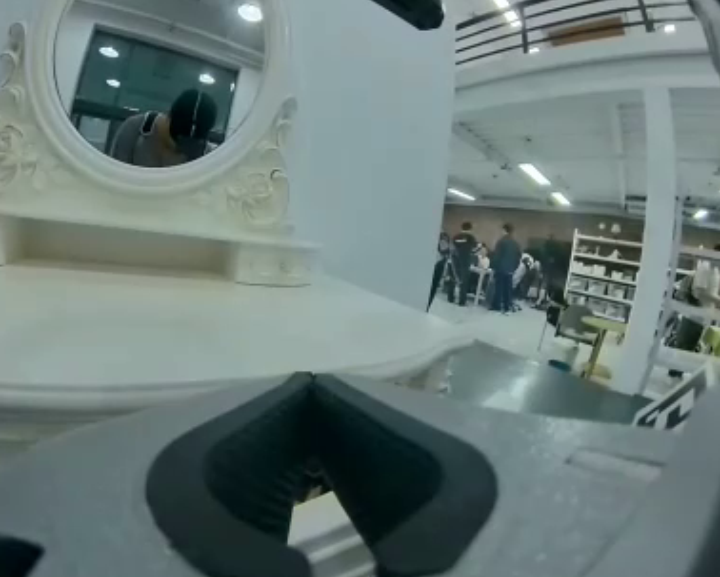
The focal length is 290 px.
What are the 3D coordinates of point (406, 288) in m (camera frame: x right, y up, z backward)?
(0.166, -0.002, -1.039)

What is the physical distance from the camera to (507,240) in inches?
200.29

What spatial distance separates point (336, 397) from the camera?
0.099 m

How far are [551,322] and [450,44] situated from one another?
340.2 centimetres

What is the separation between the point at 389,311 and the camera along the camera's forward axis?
1.683 ft

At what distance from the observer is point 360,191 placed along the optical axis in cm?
77.6

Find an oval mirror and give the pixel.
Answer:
(164, 58)

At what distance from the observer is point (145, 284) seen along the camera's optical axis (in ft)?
1.204

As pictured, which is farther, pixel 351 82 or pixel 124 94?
pixel 351 82

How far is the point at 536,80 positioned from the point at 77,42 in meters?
3.296

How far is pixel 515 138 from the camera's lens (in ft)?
11.323

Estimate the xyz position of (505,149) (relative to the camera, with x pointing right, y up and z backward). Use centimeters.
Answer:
(225.4, 197.9, -385.4)

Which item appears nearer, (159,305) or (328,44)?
(159,305)

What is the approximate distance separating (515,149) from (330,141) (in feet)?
14.070

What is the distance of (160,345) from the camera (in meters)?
0.229

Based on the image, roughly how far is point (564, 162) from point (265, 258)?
5.088 metres

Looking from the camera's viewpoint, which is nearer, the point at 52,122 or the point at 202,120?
the point at 52,122

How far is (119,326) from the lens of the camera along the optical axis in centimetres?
23.4
